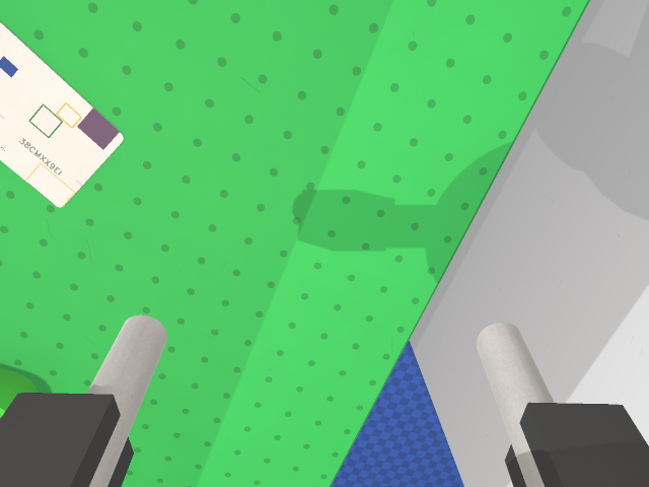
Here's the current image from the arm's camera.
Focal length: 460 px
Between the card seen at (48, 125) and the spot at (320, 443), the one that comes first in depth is the card seen at (48, 125).
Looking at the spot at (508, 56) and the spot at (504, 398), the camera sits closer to the spot at (504, 398).
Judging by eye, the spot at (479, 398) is 66.1 centimetres from the camera.
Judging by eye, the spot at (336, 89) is 22.6 centimetres from the camera.
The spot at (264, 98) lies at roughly 22.7 centimetres from the camera.
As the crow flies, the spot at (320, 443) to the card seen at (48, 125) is 24.4 centimetres.
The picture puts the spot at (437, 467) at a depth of 129.6 centimetres.
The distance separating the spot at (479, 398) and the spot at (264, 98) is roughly 58.1 centimetres.
